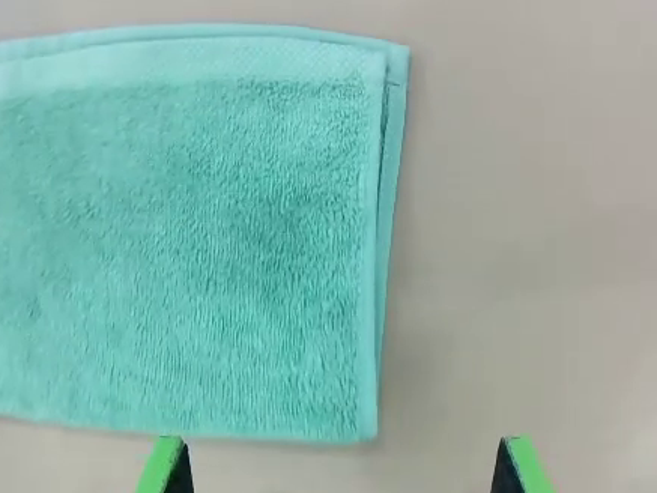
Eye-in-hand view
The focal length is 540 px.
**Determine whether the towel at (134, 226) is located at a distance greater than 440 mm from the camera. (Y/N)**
N

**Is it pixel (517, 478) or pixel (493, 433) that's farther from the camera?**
Comparing pixel (517, 478) with pixel (493, 433), the object at greater depth is pixel (493, 433).

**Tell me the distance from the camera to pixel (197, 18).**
The estimated depth of pixel (197, 18) from the camera is 220 mm.

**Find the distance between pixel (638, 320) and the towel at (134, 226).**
distance from pixel (638, 320) to the towel at (134, 226) is roughly 230 mm

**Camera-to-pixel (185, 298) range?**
The distance between the lens and pixel (185, 298) is 225 mm.

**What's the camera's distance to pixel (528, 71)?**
The camera depth at pixel (528, 71) is 216 mm.

